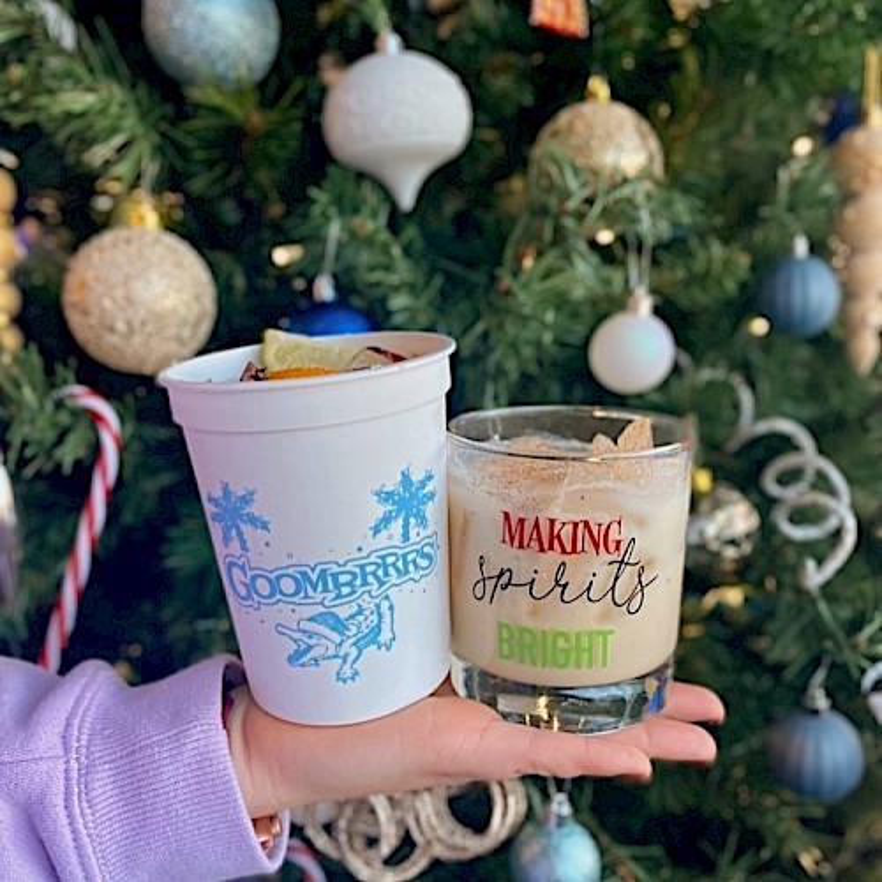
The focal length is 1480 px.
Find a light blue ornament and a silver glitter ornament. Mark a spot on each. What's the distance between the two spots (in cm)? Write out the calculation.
Light blue ornament: pixel (817, 750), depth ≈ 76.4 cm
Silver glitter ornament: pixel (138, 298), depth ≈ 65.3 cm
Difference across the image ≈ 39.7 cm
Depth difference = 76.4 - 65.3 = 11.1 cm
Distance = √(difference across the image² + depth difference²) = √(39.7² + 11.1²) = 41.2 cm
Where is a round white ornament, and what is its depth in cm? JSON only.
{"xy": [397, 117], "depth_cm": 65.6}
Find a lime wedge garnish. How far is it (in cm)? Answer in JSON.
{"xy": [313, 353], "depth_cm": 58.4}
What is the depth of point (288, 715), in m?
0.586
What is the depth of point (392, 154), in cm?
66.6
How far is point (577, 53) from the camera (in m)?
0.745
